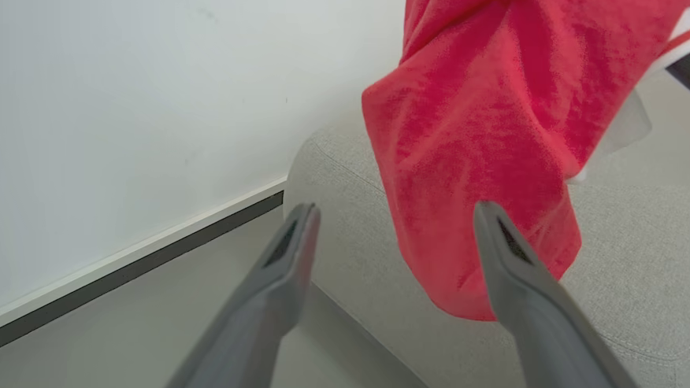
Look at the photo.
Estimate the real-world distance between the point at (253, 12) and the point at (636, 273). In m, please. 0.658 m
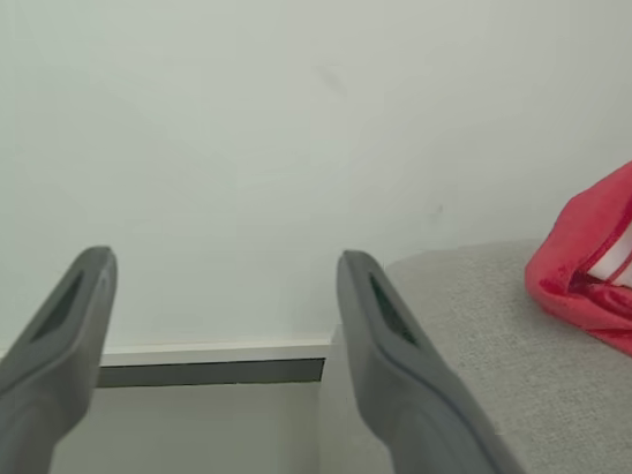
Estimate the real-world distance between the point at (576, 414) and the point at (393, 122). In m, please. 0.432 m
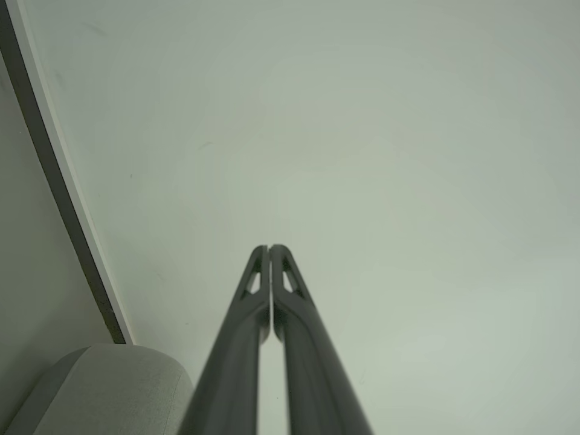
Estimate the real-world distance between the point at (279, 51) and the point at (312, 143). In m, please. 0.182 m
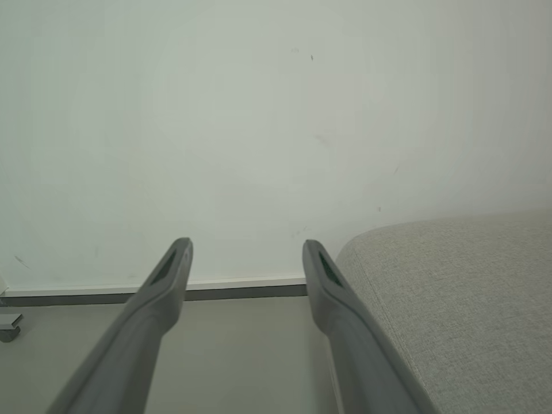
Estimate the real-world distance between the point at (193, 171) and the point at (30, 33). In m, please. 0.433 m
